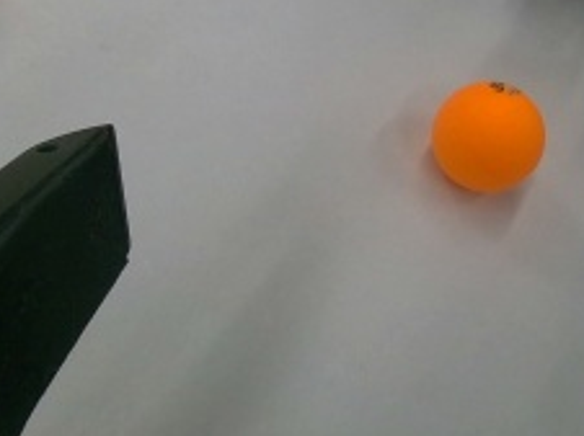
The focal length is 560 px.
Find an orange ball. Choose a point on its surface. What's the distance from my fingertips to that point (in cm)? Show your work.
Where the fingertips would meet: pixel (391, 146), depth ~ 11.2 cm
Orange ball: pixel (487, 127), depth ~ 18.7 cm
Forward = object depth - fingertip depth = 18.7 - 11.2 = 7.5 cm
Right of the fingertips ~ 3.9 cm
Down from the fingertips ~ -0.5 cm
Distance = sqrt(forward**2 + right**2 + down**2) = sqrt(7.5**2 + 3.9**2 + (-0.5)**2) = 8.5 cm
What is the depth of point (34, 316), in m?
0.069
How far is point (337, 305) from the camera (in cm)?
17.5
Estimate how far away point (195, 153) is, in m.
0.193
